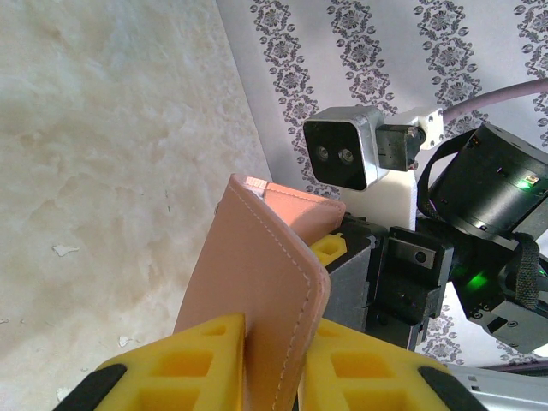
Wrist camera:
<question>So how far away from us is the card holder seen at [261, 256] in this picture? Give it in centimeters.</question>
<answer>9.2 cm</answer>
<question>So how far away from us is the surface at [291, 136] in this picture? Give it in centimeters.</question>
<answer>66.7 cm</answer>
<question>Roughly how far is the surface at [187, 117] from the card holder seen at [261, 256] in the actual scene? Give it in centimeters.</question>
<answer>32.4 cm</answer>
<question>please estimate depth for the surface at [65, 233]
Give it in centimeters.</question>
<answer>20.3 cm</answer>
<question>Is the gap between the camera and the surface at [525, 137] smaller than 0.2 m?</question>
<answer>no</answer>
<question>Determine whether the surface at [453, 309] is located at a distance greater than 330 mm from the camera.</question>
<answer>yes</answer>
